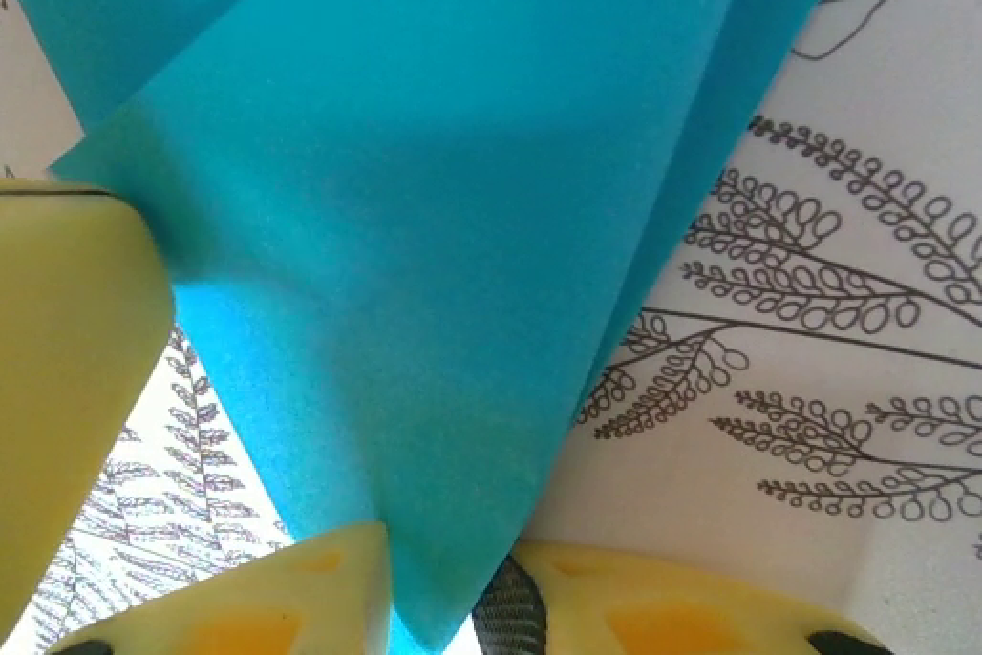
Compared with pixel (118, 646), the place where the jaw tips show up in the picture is higher.
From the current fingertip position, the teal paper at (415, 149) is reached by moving 4 millimetres to the left, 53 millimetres up and 6 millimetres back.
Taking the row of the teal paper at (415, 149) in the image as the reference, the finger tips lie below it.
